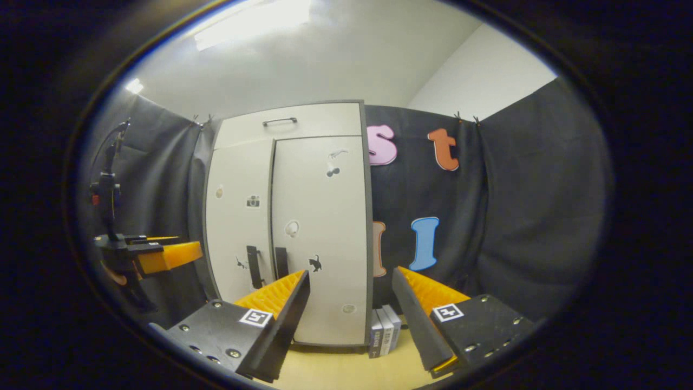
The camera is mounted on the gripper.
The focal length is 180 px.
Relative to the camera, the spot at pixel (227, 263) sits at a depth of 0.407 meters.
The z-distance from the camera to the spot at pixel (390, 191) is 0.774 meters.
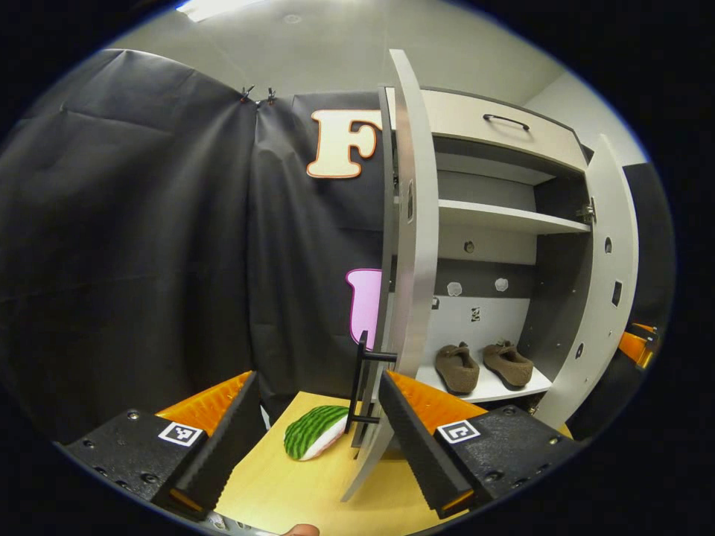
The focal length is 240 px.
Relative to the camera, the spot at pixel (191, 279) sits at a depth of 0.461 meters.
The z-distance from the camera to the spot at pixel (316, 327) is 0.726 meters.
